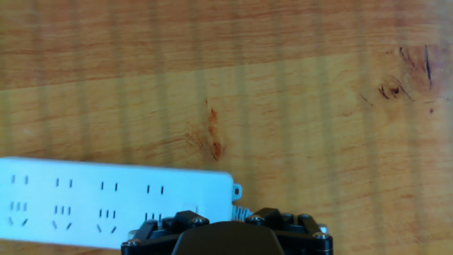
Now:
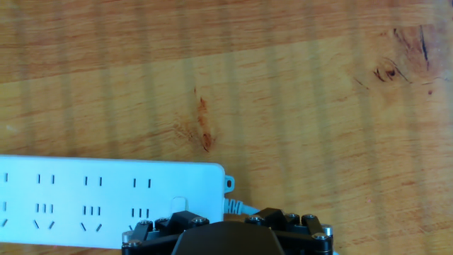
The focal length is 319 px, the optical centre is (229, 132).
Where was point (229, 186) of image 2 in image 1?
[237, 194]
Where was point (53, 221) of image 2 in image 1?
[70, 222]
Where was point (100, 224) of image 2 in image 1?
[115, 227]
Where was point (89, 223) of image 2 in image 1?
[105, 225]
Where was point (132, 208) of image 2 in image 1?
[146, 213]
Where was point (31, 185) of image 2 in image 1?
[49, 188]
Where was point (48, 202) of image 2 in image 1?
[66, 204]
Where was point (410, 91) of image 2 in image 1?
[413, 108]
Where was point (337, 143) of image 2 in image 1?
[341, 156]
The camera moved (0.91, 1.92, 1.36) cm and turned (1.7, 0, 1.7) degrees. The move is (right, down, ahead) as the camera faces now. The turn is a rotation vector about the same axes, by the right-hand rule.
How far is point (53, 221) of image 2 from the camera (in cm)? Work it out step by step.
Same point in image 1: (70, 222)
Lens distortion: small
With the camera's turn undone = (70, 222) rotated by (-1.7, 0, -1.7) degrees = (71, 237)
Shift in x = 71 - 53 = 18 px
Pixels from centre = 71 - 229 = -158 px
Depth = (focal length * move right - pixels from centre * move ahead) / shift = (319 * 0.91 - (-158) * 1.36) / 18 = (290.29 - (-214.88)) / 18 = 505.17 / 18 = 28.1 cm
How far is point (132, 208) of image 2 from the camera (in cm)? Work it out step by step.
Same point in image 1: (146, 213)
Lens distortion: small
With the camera's turn undone = (146, 213) rotated by (-1.7, 0, -1.7) degrees = (148, 226)
Shift in y = 226 - 208 = 18 px
Pixels from centre = 226 - 132 = 94 px
Depth = (focal length * move down - pixels from centre * move ahead) / shift = (319 * 1.92 - 94 * 1.36) / 18 = (612.48 - 127.84) / 18 = 484.64 / 18 = 26.9 cm
